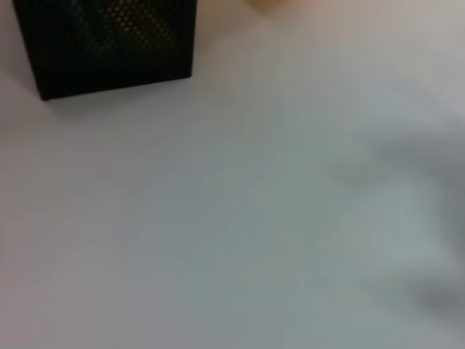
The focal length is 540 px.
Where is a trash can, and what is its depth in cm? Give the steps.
Pixel: (87, 45)
Opposite edges: (27, 50), (192, 50)
Span in the image = 192 − 27 = 165 px
Physical span ≈ 7.0 cm
Depth = focal length × physical span / span in the image = 540 × 7.0 / 165 = 22.9 cm
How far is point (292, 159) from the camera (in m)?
0.26
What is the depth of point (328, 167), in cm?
25.8
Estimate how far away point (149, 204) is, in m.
0.23
